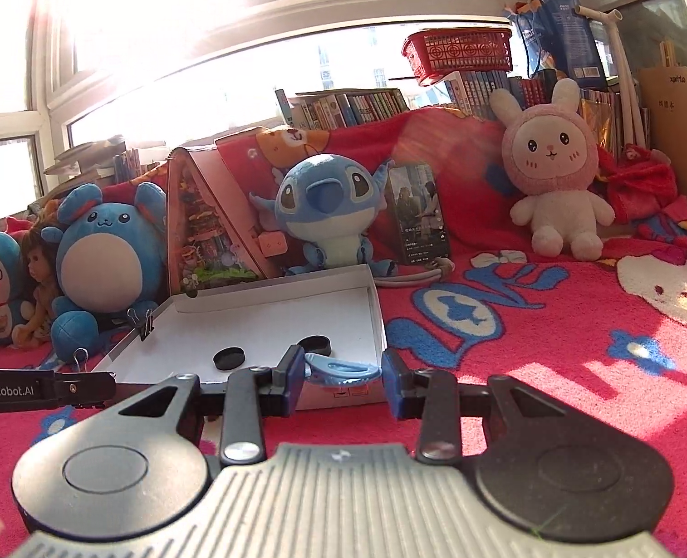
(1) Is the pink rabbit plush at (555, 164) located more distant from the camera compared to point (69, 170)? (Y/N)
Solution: N.
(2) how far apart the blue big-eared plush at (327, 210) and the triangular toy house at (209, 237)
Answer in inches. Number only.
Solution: 7.2
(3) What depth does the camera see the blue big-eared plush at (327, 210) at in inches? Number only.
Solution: 17.1
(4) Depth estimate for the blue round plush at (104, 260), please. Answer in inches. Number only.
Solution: 16.3
